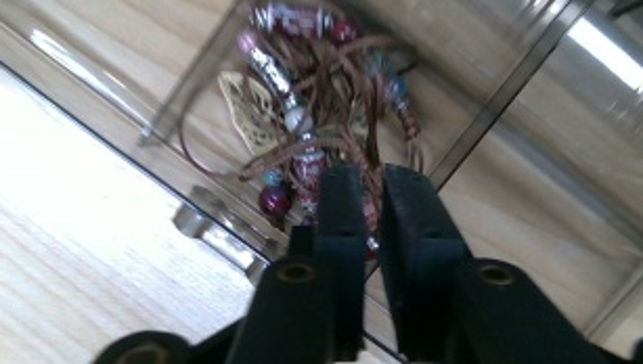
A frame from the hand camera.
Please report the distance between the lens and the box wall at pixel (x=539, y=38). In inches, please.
Roughly 5.2 in.

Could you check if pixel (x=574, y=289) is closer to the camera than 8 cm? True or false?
false

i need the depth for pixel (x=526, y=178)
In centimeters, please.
Around 13.8 cm.

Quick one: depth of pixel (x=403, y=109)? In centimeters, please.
It's about 13.6 cm away.

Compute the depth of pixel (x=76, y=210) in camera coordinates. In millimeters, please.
Maybe 145 mm.

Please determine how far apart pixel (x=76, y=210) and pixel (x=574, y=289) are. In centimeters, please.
I get 16.0 cm.

